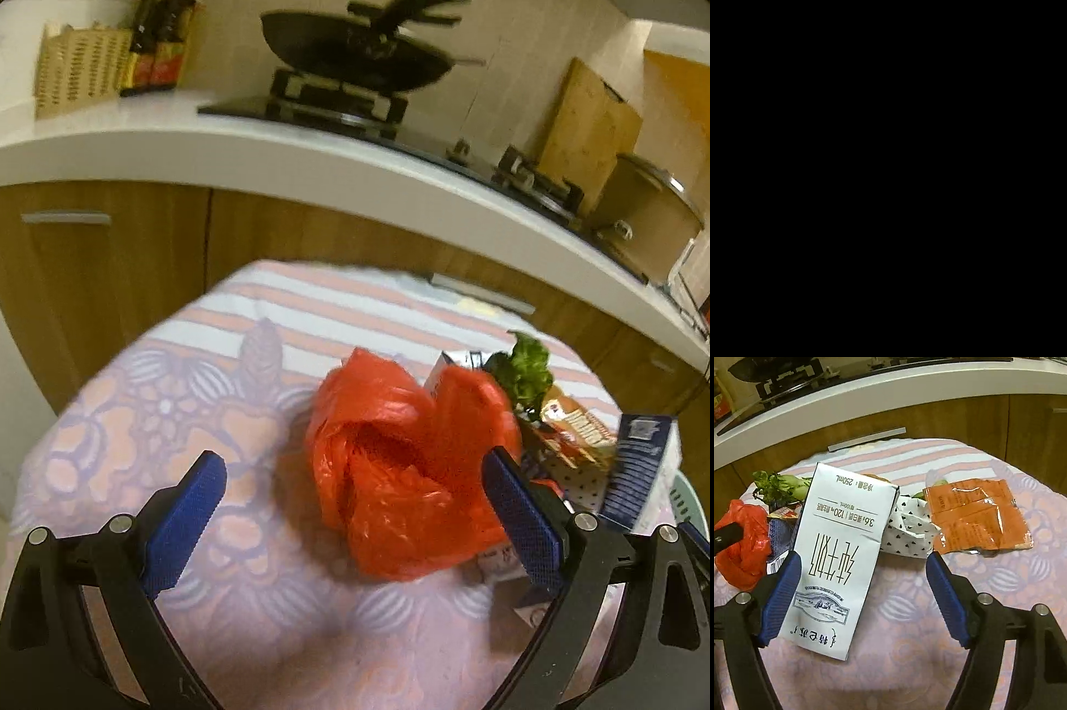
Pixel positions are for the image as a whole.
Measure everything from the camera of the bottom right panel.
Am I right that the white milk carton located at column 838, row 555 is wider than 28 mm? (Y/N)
Y
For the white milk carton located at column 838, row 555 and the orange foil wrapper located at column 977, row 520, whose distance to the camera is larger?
the orange foil wrapper
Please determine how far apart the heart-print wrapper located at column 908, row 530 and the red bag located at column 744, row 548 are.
148 mm
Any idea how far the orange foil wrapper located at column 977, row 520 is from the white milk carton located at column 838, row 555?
137 mm
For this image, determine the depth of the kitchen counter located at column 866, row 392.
309 mm
